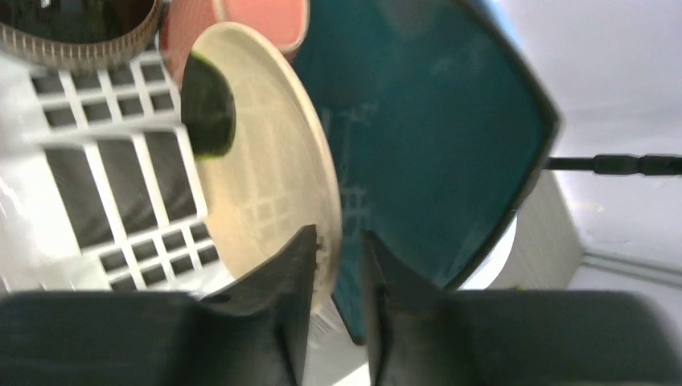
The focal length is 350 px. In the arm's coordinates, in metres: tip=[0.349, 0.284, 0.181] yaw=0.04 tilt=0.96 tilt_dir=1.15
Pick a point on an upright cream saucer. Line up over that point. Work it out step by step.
Upright cream saucer: pixel (265, 177)
Going straight down, the gripper lands at: (233, 205)
Gap right in the picture ~ -0.016 m, after correcting for the viewing angle (in raw pixels, the point is right of the landing spot)
Gap up in the picture ~ 0.024 m
Picture right, in the arm's axes = (cos(yaw), sin(yaw)) = (cos(0.04), sin(0.04)) = (0.999, 0.040)
Picture up, in the arm's axes = (-sin(yaw), cos(yaw)) = (-0.040, 0.999)
Move = gap right * picture right + gap up * picture up = -0.016 * (0.999, 0.040) + 0.024 * (-0.040, 0.999) = (-0.017, 0.023) m
Target = tip + move = (0.349, 0.284) + (-0.017, 0.023) = (0.332, 0.307) m
Length of the move = sqrt((-0.017)**2 + 0.023**2) = 0.029 m
Already lined up (within 0.02 m)? 0.029 >= 0.02, so no
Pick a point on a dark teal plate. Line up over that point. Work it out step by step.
Dark teal plate: pixel (418, 137)
Going straight down, the gripper lands at: (233, 205)
Gap right in the picture ~ 0.037 m
Gap up in the picture ~ 0.043 m
Picture right, in the arm's axes = (cos(yaw), sin(yaw)) = (cos(0.04), sin(0.04)) = (0.999, 0.040)
Picture up, in the arm's axes = (-sin(yaw), cos(yaw)) = (-0.040, 0.999)
Move = gap right * picture right + gap up * picture up = 0.037 * (0.999, 0.040) + 0.043 * (-0.040, 0.999) = (0.035, 0.044) m
Target = tip + move = (0.349, 0.284) + (0.035, 0.044) = (0.384, 0.328) m
Length of the move = sqrt(0.035**2 + 0.044**2) = 0.056 m
Already lined up (within 0.02 m)? 0.056 >= 0.02, so no
